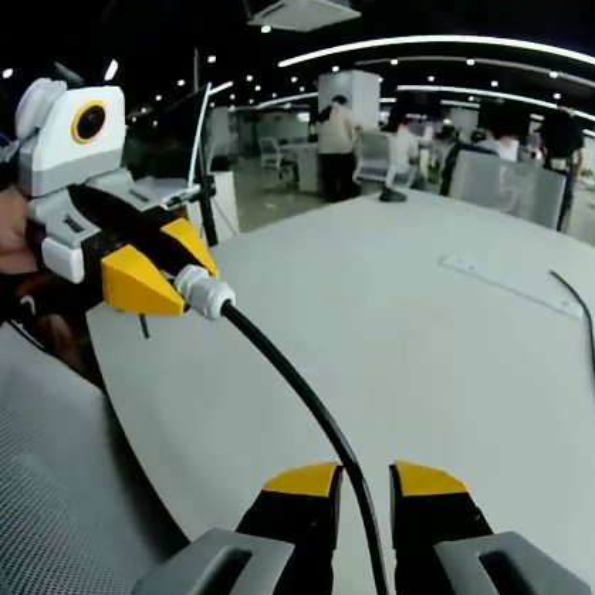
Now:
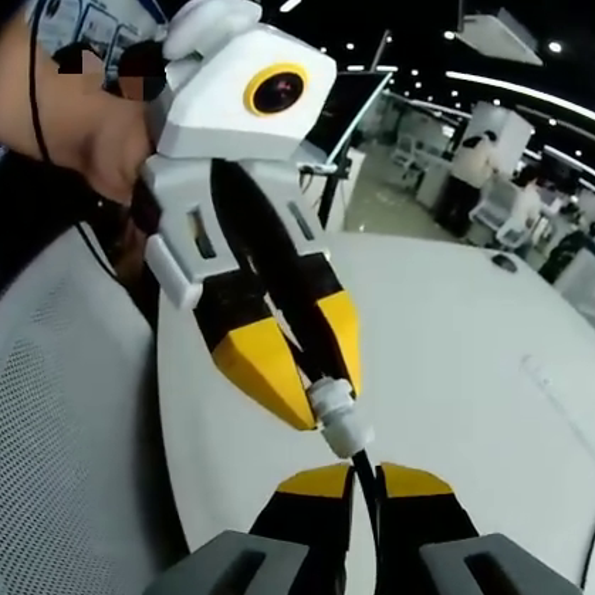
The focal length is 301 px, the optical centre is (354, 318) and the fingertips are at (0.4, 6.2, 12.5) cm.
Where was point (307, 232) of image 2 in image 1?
[143, 198]
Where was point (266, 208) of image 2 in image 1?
[111, 198]
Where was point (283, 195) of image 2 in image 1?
[121, 187]
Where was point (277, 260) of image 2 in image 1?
[128, 221]
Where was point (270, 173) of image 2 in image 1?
[108, 180]
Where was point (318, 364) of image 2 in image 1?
[176, 266]
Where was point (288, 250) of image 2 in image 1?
[133, 212]
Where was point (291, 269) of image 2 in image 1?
[139, 220]
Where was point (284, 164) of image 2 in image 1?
[116, 171]
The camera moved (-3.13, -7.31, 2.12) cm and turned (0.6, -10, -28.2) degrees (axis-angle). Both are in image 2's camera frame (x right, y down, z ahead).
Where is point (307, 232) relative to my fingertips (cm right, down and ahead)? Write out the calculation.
In image 1: (143, 198)
Lens distortion: too large to triangulate
Depth by eye ≈ 14.3 cm
Right of the camera ≈ -2.3 cm
Down from the camera ≈ -4.3 cm
From the fingertips = (right, down, depth) - fingertips = (-2.3, -4.3, 14.3) - (0.4, 6.2, 12.5) = (-2.7, -10.5, 1.8) cm
If I closed now, would that point be between the fingertips? no
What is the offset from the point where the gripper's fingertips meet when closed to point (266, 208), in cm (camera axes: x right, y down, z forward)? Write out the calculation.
In image 1: (111, 198)
Lens distortion: too large to triangulate
Depth by eye ≈ 13.1 cm
Right of the camera ≈ -4.2 cm
Down from the camera ≈ -5.2 cm
From the fingertips = (right, down, depth) - fingertips = (-4.2, -5.2, 13.1) - (0.4, 6.2, 12.5) = (-4.6, -11.4, 0.6) cm
If I closed now, would that point be between the fingertips? no
